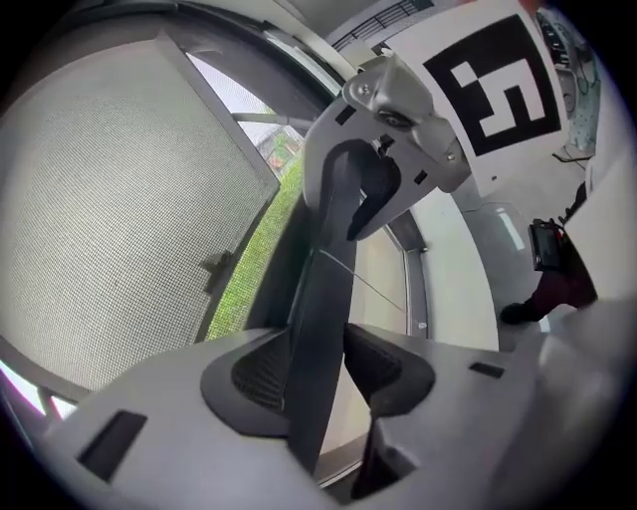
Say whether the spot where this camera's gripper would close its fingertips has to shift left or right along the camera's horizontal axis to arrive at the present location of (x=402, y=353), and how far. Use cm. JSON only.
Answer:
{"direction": "right", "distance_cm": 2.6}

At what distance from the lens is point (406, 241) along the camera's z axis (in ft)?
2.277

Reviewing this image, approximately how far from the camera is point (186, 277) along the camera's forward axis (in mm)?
287

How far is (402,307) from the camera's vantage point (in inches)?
25.32

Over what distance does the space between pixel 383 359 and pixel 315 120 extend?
51.8cm

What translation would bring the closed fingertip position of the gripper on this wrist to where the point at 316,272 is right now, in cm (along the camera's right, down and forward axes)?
(-0.8, -3.8, 1.1)

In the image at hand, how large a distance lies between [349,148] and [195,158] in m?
0.450

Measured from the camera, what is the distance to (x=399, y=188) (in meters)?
0.105

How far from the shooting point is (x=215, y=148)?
353 mm

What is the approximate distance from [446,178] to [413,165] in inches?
1.10

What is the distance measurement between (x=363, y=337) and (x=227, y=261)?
38.7 cm

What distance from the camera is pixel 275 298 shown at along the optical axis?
0.100 m

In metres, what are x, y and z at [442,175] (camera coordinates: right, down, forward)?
(0.093, -0.058, 0.085)

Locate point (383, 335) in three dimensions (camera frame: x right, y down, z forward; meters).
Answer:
(0.034, 0.042, 0.068)

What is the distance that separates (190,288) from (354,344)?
38.7 cm

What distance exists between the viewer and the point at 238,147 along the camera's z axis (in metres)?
0.425

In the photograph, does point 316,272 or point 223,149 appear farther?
point 223,149

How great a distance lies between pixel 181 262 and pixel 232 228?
17.0 cm

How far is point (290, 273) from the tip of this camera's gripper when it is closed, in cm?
4.8

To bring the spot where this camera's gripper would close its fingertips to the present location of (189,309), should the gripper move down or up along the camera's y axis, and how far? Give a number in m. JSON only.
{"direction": "down", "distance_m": 0.078}

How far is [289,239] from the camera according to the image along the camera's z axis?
125mm

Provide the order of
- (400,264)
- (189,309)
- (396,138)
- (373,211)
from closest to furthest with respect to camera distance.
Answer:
(396,138)
(373,211)
(189,309)
(400,264)

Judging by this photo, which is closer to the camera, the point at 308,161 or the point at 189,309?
the point at 308,161

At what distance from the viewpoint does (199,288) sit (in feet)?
1.013

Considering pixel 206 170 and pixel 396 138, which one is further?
pixel 206 170

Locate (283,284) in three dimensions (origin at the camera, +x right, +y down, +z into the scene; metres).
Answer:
(-0.024, 0.022, 0.106)

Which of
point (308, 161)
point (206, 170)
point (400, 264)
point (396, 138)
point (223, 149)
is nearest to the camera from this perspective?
point (396, 138)
